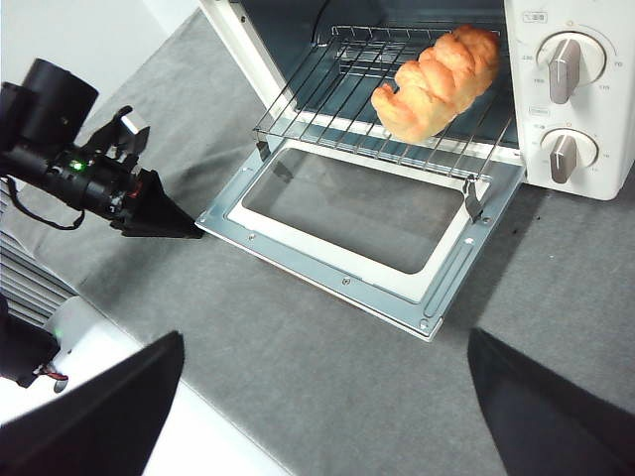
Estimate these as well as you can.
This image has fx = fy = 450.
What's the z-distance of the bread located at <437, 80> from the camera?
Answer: 13.3 in.
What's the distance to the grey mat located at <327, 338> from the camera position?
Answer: 15.4 in.
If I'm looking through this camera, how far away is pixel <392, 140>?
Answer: 17.3 in.
